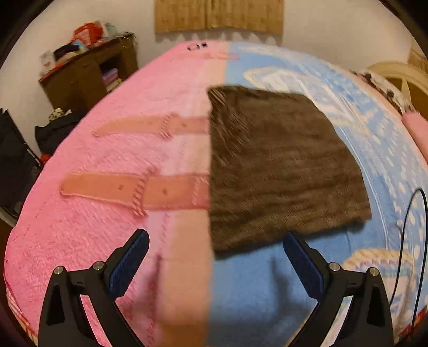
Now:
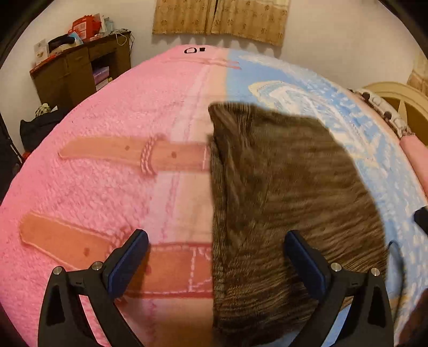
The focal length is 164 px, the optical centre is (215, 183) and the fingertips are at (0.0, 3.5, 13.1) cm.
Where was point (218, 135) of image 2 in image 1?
[213, 107]
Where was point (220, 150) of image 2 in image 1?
[215, 117]
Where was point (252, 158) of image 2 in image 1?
[237, 120]
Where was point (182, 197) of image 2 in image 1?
[191, 148]
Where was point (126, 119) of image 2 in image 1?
[144, 106]
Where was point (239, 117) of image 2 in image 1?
[228, 94]
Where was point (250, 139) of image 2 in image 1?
[237, 109]
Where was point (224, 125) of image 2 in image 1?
[217, 100]
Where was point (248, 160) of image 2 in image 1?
[233, 120]
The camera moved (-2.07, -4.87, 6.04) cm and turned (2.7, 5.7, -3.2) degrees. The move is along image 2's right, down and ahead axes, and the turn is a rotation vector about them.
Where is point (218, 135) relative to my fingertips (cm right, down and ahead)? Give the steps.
Match in image 1: (213, 107)
Lens distortion: too large to triangulate
Depth by eye ≈ 15.1 cm
Right of the camera ≈ 0.3 cm
Down from the camera ≈ -4.6 cm
Offset = (right, down, depth) - fingertips = (0.3, -4.6, 15.1) - (0.0, 3.5, 13.1) = (0.3, -8.1, 2.0) cm
Between the fingers? no
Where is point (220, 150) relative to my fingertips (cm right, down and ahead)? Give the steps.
Match in image 1: (215, 117)
Lens distortion: too large to triangulate
Depth by eye ≈ 15.0 cm
Right of the camera = (x - centre x) × depth / focal length = (220 - 215) × 15.0 / 164 = 0.5 cm
Down from the camera = (y - centre y) × depth / focal length = (150 - 183) × 15.0 / 164 = -3.0 cm
Offset = (right, down, depth) - fingertips = (0.5, -3.0, 15.0) - (0.0, 3.5, 13.1) = (0.5, -6.5, 1.9) cm
Between the fingers? no
